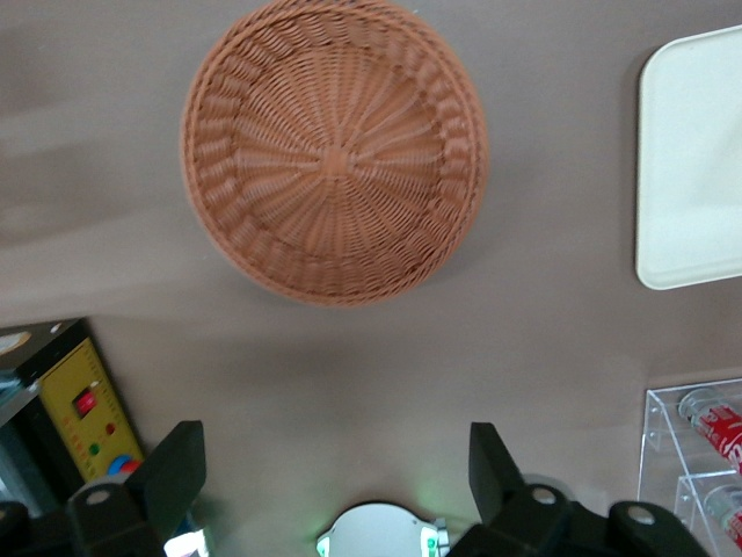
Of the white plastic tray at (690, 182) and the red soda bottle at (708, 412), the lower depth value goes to the white plastic tray.
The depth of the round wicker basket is 0.468 meters.
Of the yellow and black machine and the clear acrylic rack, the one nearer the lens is the yellow and black machine.
